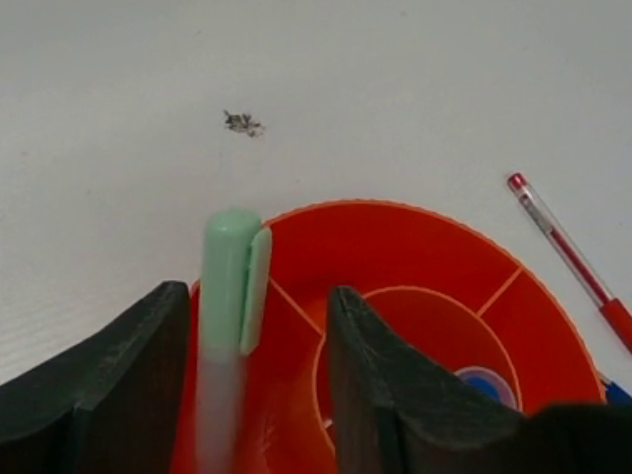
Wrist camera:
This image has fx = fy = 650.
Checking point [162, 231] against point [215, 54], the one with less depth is point [162, 231].
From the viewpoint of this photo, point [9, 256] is 0.294 metres away.
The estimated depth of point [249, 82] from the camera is 0.366 metres.
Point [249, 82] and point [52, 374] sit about 0.297 metres from each other.
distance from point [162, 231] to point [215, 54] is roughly 0.117 metres
